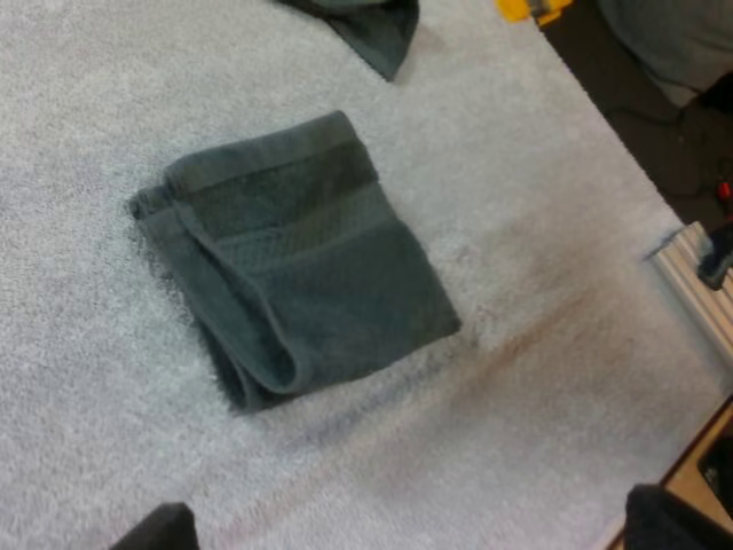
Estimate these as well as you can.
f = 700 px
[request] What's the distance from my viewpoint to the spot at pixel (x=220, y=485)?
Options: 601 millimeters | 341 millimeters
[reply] 341 millimeters
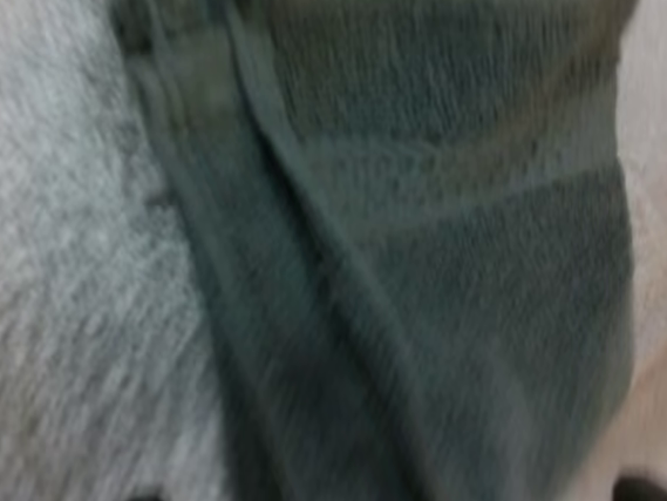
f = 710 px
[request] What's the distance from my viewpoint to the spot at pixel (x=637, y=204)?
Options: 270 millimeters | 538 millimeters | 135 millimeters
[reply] 270 millimeters
